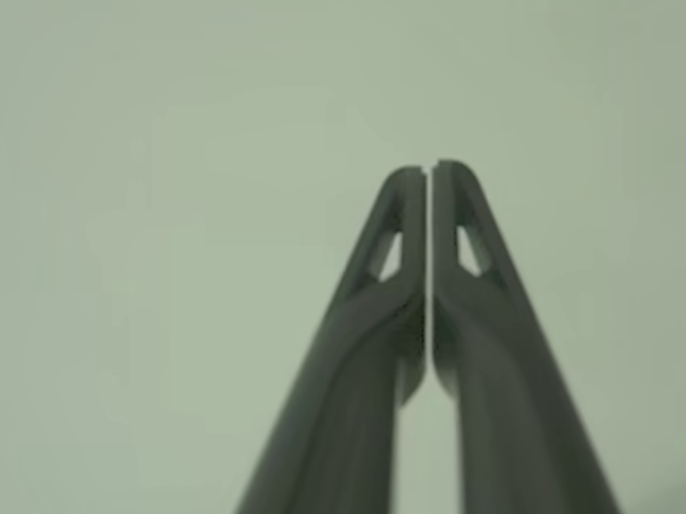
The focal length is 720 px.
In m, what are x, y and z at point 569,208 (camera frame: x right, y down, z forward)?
(0.217, -0.046, 0.678)

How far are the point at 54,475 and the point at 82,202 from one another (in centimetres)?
41.6

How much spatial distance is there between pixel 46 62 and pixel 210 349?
344 millimetres

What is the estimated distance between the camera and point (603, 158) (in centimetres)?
63.9

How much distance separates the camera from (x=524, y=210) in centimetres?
67.7

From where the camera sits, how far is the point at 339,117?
596mm

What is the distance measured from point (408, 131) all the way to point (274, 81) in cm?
12.1

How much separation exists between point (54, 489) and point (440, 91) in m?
0.68

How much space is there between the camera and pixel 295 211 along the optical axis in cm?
66.1

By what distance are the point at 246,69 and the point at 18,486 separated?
2.058 ft

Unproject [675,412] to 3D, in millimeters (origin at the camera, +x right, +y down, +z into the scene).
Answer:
(422, 196, 921)

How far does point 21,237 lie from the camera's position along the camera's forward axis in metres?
0.66

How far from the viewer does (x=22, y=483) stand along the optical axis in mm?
915

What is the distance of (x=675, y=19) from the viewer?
54.7 cm

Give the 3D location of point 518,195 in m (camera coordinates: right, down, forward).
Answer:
(0.164, -0.057, 0.664)

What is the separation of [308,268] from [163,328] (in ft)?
0.53

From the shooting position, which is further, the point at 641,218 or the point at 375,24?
the point at 641,218

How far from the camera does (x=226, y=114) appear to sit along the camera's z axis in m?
0.59

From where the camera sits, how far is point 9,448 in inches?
34.16
